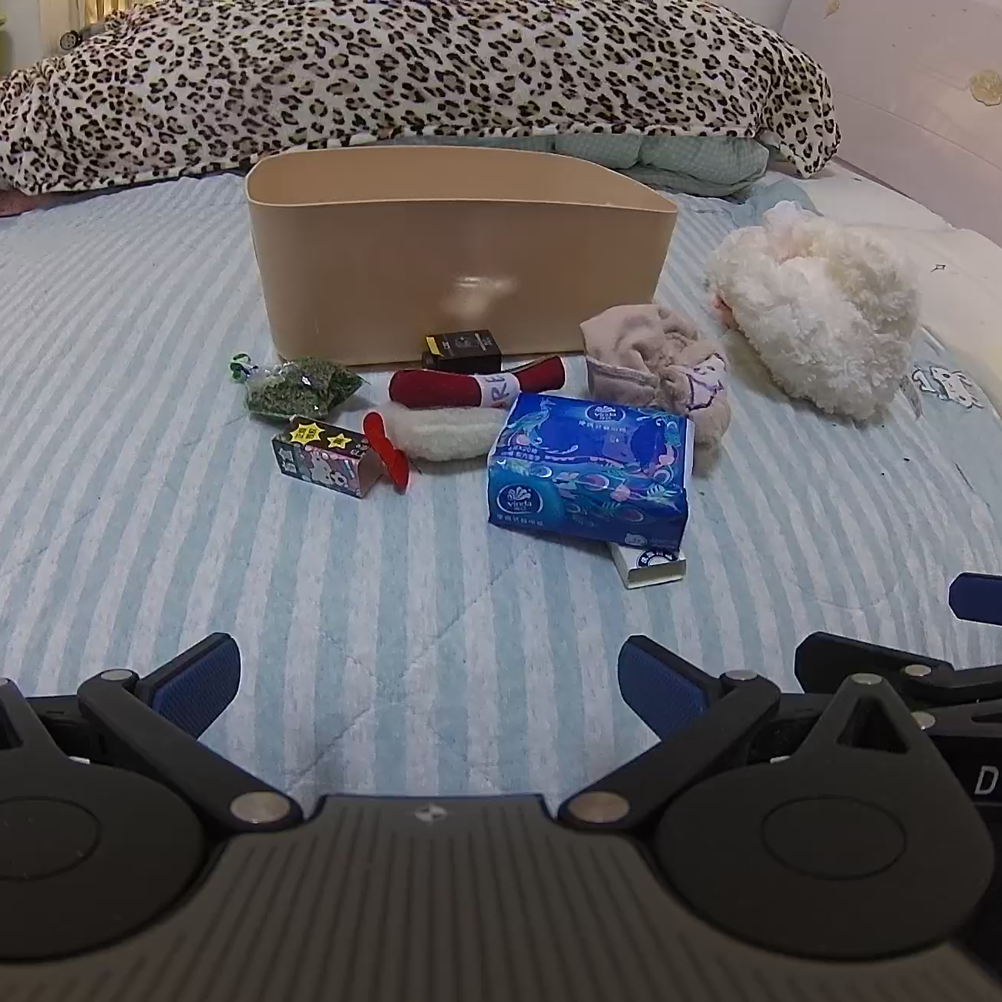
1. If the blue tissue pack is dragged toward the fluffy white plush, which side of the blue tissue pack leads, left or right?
right
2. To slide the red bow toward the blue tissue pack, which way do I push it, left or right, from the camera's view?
right
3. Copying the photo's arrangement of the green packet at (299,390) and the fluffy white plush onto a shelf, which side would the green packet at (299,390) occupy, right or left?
left
